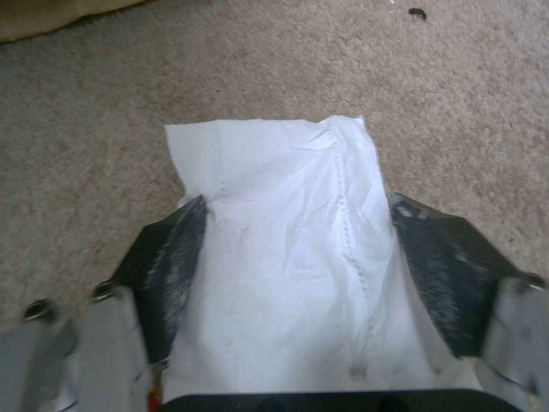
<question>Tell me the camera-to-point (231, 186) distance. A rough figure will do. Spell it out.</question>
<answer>Fourteen centimetres.</answer>
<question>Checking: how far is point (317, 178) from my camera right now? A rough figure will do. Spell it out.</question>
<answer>Fourteen centimetres.</answer>
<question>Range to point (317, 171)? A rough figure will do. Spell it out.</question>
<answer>Fourteen centimetres.</answer>
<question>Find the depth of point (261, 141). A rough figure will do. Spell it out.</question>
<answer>Fourteen centimetres.</answer>
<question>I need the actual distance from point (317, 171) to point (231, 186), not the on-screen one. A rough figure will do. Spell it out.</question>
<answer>Four centimetres.</answer>
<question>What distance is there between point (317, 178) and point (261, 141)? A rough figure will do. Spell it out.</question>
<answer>Three centimetres.</answer>
